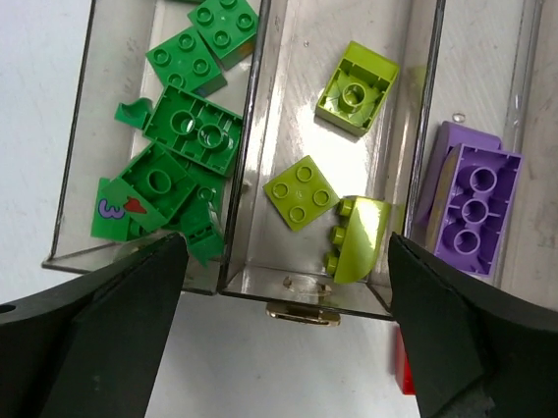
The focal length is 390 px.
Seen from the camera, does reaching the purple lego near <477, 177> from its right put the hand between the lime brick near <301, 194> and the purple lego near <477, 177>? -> No.
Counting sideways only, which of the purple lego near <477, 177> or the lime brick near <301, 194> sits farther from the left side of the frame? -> The purple lego.
